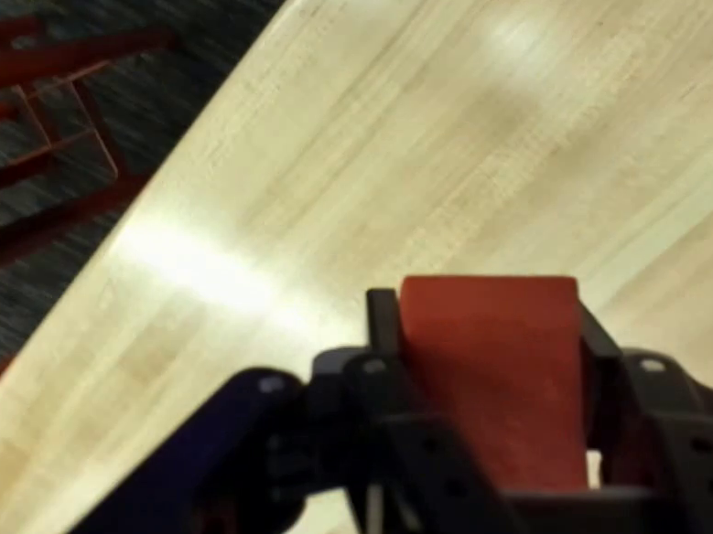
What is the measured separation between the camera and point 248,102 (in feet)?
1.19

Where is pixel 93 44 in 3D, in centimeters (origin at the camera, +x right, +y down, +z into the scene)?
(-42.5, -36.1, 108.3)

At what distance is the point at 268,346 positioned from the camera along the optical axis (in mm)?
417

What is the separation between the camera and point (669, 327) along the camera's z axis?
0.38 m

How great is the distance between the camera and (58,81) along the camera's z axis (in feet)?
4.39

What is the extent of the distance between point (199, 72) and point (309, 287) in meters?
1.11

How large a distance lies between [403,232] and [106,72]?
1235mm

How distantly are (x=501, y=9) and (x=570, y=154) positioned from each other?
0.267ft

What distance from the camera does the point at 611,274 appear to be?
36.9 cm

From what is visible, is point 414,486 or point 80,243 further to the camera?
point 80,243

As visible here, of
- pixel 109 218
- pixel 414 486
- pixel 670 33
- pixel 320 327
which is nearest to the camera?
pixel 414 486

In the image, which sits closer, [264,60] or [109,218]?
[264,60]

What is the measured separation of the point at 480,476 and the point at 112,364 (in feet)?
1.28

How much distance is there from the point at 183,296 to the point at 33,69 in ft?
2.19

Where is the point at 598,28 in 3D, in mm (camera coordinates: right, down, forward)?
(117, -116, 325)

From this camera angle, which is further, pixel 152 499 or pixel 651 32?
pixel 651 32

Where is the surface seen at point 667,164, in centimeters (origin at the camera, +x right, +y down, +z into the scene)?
(15.9, -5.3, 34.3)

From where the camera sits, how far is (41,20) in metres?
1.38

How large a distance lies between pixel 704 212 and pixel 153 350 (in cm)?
33.1

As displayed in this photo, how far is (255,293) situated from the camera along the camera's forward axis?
40.5 cm

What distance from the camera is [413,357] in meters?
0.14

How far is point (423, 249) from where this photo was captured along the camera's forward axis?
0.38 m

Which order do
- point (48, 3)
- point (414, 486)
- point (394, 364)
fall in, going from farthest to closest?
point (48, 3) → point (394, 364) → point (414, 486)
